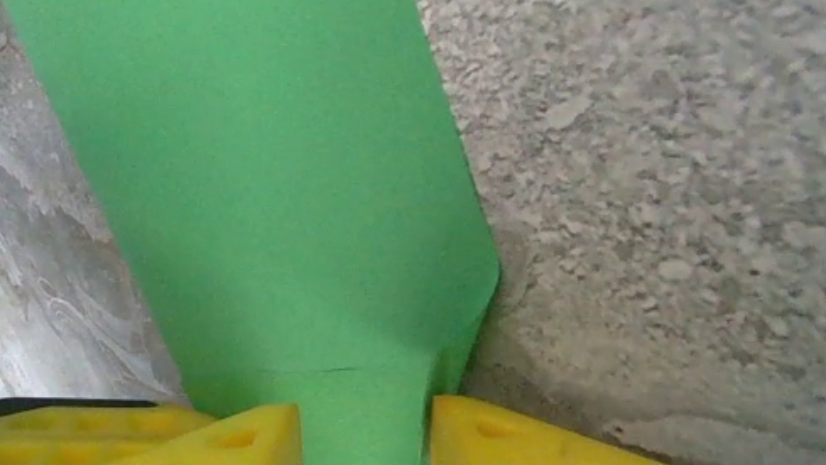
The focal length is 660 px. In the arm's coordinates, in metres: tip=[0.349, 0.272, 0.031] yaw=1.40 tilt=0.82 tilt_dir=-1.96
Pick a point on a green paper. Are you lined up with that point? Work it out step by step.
Green paper: at (210, 4)
Where the gripper would land if lowered vertically: (426, 394)
Offset right in the picture ≈ -0.044 m
Offset up in the picture ≈ 0.058 m
Picture right, in the arm's axes = (cos(yaw), sin(yaw)) = (cos(1.40), sin(1.40)) = (0.170, 0.985)
Picture up, in the arm's axes = (-sin(yaw), cos(yaw)) = (-0.985, 0.170)
Move = offset right × picture right + offset up × picture up = -0.044 × (0.170, 0.985) + 0.058 × (-0.985, 0.170) = (-0.065, -0.033) m
Goal = tip + move = (0.349, 0.272) + (-0.065, -0.033) = (0.284, 0.239) m
Distance to move = √((-0.065)² + (-0.033)²) = 0.073 m
Lined up (within 0.02 m)? 0.073 ≥ 0.02, so no
